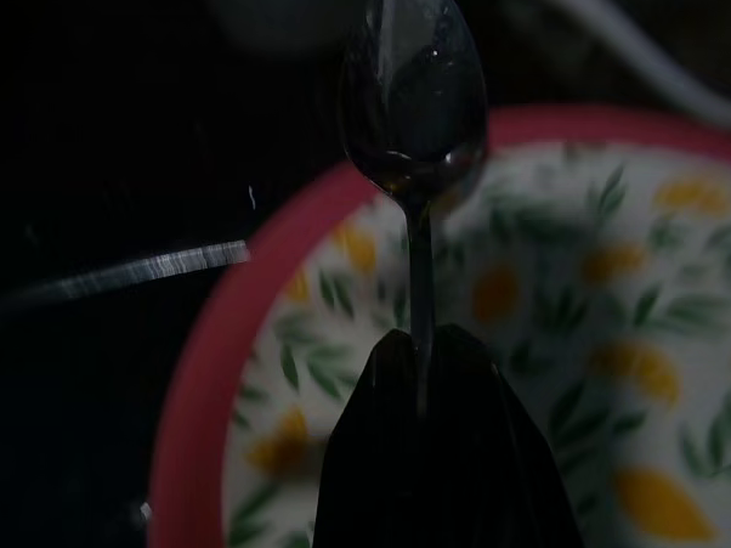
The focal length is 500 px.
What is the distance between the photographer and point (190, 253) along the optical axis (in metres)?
0.185

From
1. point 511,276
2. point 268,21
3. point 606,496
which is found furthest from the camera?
point 268,21

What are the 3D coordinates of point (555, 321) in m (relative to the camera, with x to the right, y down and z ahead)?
(0.055, 0.014, 0.141)

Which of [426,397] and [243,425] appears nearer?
[426,397]

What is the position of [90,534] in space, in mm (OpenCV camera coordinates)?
(-76, 72, 139)

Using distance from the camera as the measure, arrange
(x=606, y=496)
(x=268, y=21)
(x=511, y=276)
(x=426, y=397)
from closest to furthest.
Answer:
(x=426, y=397)
(x=606, y=496)
(x=511, y=276)
(x=268, y=21)

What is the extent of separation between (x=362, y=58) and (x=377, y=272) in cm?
6.2

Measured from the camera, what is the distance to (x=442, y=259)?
0.156 meters

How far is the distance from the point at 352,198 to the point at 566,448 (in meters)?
0.097

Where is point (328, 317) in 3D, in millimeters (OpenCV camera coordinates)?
(-11, 13, 150)

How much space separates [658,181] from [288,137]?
0.139 metres

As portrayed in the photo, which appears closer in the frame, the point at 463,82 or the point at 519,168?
the point at 463,82

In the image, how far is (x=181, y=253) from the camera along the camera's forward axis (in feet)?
0.608

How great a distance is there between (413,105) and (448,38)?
1.9 centimetres

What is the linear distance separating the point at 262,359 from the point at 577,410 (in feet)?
0.285

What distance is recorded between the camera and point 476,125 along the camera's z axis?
13.3 cm

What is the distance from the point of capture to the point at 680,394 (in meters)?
0.127

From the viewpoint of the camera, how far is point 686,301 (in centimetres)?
13.8

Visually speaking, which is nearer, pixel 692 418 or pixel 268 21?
pixel 692 418

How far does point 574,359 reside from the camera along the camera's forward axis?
13.5cm

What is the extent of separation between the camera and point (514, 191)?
161 mm

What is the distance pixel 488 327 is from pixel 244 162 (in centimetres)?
12.1

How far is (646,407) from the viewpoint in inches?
4.97
